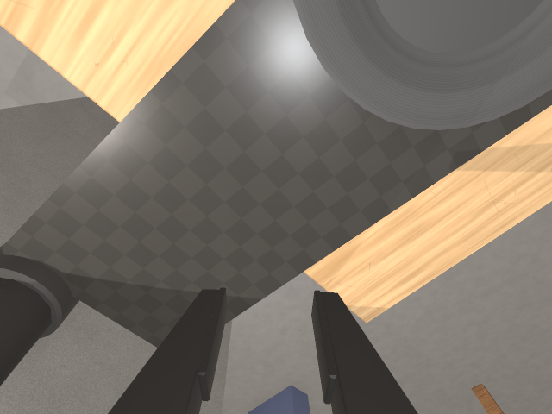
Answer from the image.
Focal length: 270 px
camera to the surface at (459, 46) distance pls
approximately 18.6cm

Who's closer to the camera, the surface at (479, 109) or the surface at (172, 246)?
the surface at (479, 109)

Quick one: depth of the surface at (69, 70)?
approximately 18.4cm

